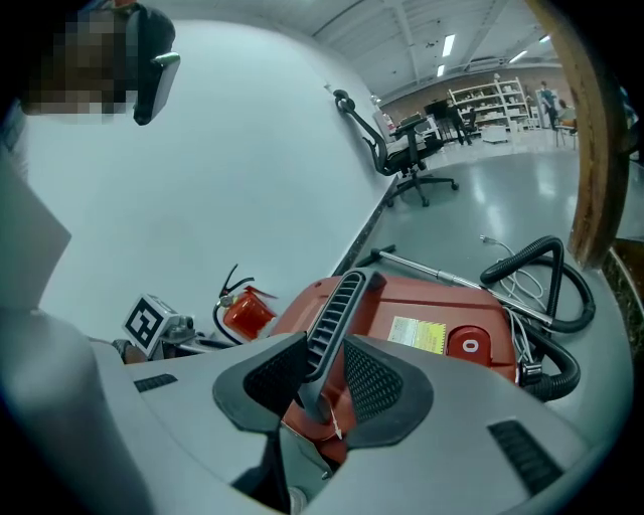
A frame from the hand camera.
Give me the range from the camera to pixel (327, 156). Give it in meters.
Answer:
About 0.871 m from the camera.
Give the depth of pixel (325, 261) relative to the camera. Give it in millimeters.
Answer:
Somewhere near 802 mm.
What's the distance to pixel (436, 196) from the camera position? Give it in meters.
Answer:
I'd say 1.090 m.
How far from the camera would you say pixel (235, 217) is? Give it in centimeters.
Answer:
The depth is 49.1 cm.
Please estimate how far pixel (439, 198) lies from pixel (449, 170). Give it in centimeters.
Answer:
87.5 cm
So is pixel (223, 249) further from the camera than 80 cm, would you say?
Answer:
No
